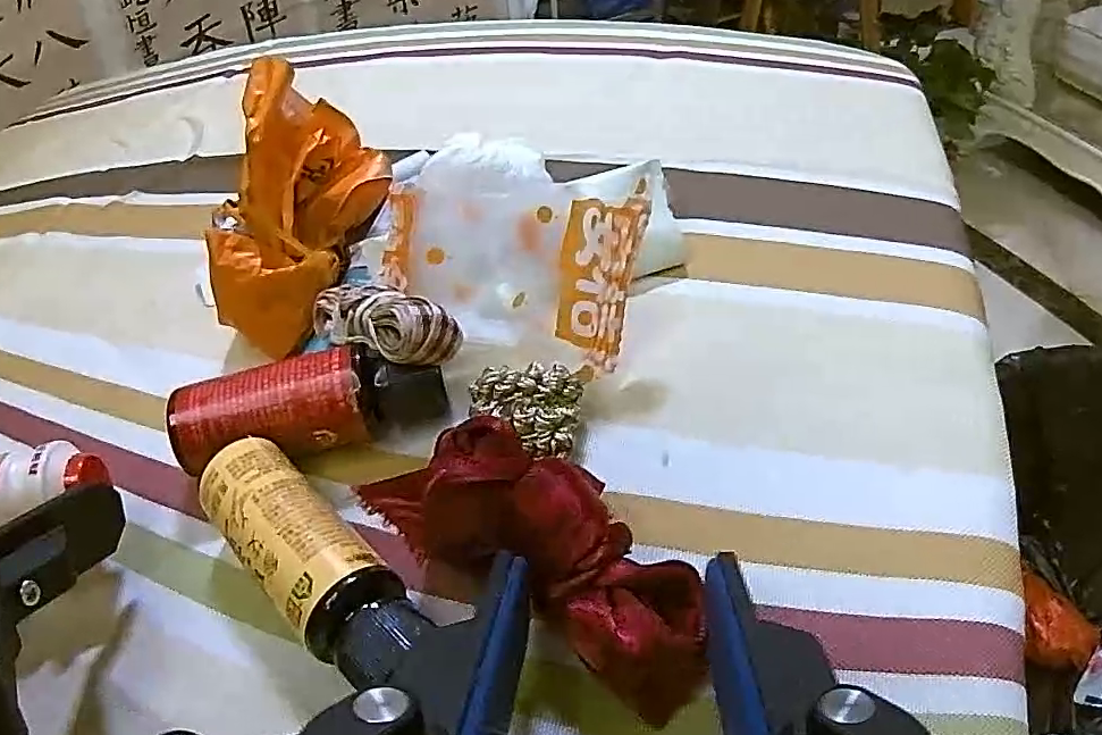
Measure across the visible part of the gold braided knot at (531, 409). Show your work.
Physical size ≈ 2.6 cm
Endpoints: (470, 407), (581, 411)
Size in pixels = √((581 - 470)² + (411 - 407)²) = 111 px
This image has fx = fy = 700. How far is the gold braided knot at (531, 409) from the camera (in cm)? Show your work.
Distance = focal length × physical size / size in pixels = 700 × 2.6 / 111 = 16.4 cm
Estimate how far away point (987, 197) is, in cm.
134.3
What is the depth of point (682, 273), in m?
0.204
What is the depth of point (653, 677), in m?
0.108
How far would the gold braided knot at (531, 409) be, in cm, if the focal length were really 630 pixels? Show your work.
Distance = focal length × physical size / size in pixels = 630 × 2.6 / 111 = 14.8 cm
